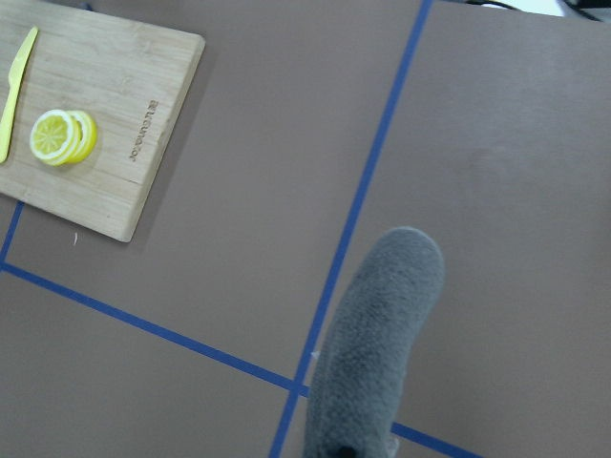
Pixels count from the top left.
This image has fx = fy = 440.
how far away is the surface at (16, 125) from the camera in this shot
About 53.3 centimetres
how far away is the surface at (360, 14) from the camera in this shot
About 45.6 centimetres
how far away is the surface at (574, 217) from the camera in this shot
About 37.8 centimetres
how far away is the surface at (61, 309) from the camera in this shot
About 49.9 centimetres
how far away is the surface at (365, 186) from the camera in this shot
About 42.9 centimetres
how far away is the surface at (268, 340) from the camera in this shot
About 43.2 centimetres
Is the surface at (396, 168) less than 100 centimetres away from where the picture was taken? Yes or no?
Yes
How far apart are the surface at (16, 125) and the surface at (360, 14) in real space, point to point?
About 42.5 centimetres
